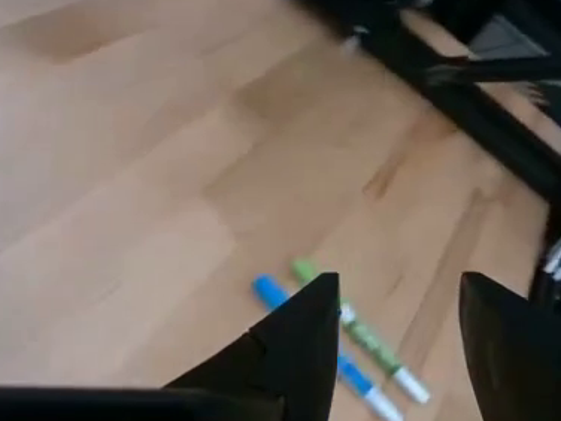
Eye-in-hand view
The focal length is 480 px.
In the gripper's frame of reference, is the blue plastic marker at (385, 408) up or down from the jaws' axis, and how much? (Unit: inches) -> down by 7.1 in
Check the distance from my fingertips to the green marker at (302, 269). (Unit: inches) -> 9.8 in
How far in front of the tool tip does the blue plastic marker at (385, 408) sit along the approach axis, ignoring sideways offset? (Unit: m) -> 0.165 m
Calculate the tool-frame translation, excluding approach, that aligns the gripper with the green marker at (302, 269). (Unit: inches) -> left by 1.6 in; down by 4.1 in
